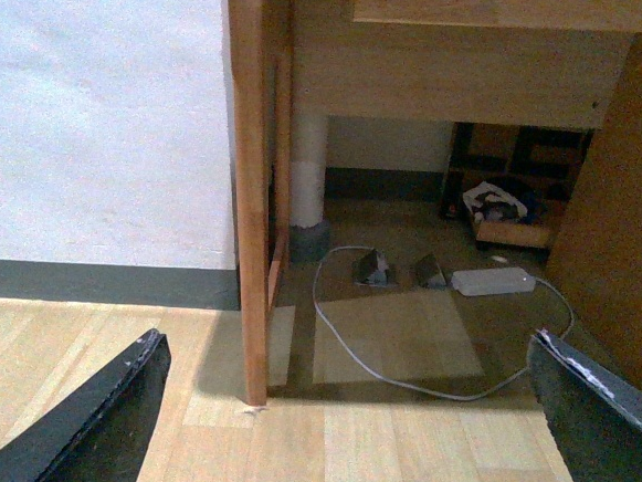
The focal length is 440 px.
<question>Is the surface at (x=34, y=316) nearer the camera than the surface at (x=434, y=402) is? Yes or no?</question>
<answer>no</answer>
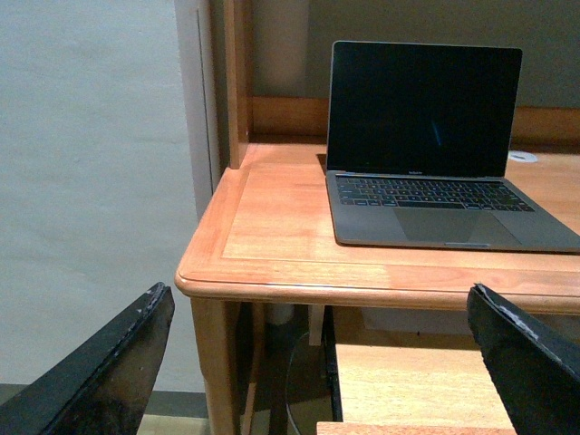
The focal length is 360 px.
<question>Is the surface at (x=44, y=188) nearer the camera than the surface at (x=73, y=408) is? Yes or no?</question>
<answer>no</answer>
